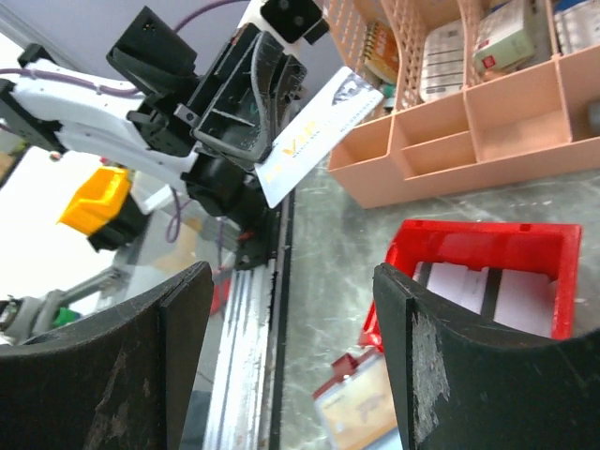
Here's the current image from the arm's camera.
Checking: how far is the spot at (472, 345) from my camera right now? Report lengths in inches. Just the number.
2.4
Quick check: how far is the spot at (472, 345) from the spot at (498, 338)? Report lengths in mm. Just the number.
6
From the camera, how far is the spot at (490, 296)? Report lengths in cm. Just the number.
33.3
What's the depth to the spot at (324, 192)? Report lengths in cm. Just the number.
57.4
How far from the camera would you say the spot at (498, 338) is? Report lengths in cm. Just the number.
6.2
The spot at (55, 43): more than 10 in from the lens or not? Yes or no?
Yes
